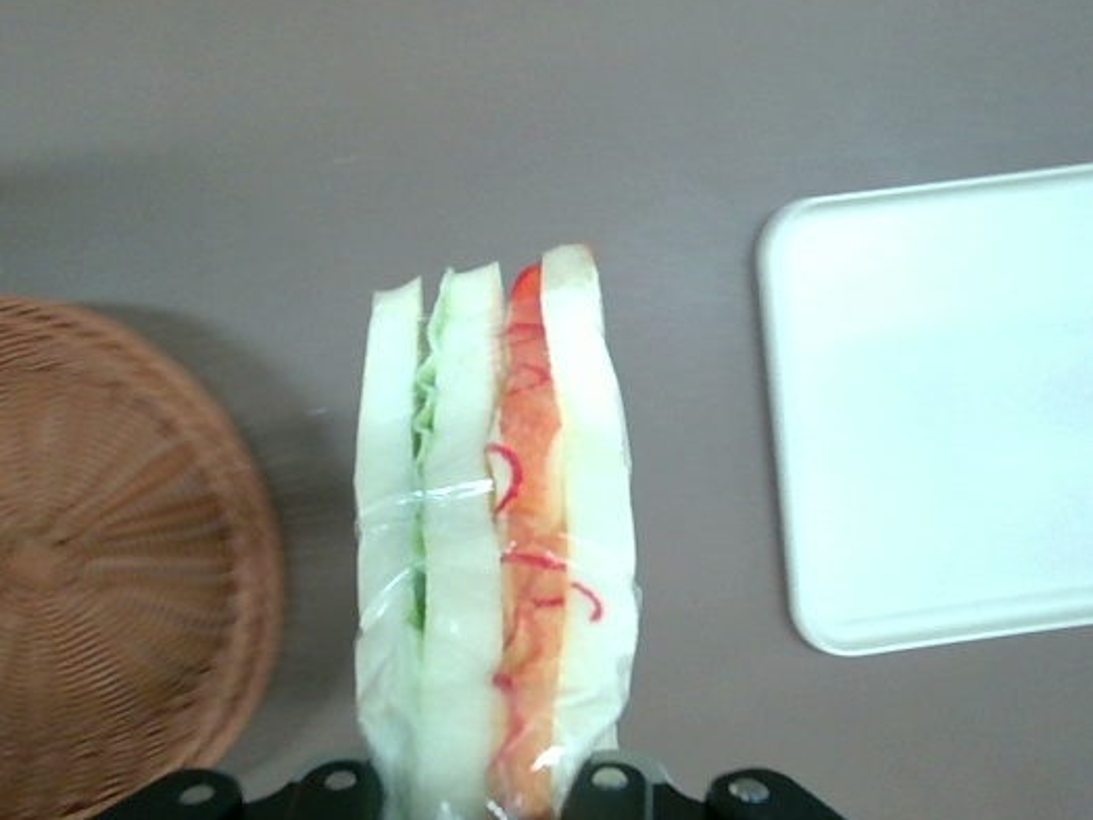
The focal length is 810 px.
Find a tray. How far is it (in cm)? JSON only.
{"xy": [1012, 399], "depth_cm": 47.0}
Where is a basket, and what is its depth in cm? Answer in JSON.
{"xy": [51, 566], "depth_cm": 45.2}
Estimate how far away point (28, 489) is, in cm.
44.6
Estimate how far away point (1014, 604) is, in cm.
48.5
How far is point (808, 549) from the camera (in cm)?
47.6
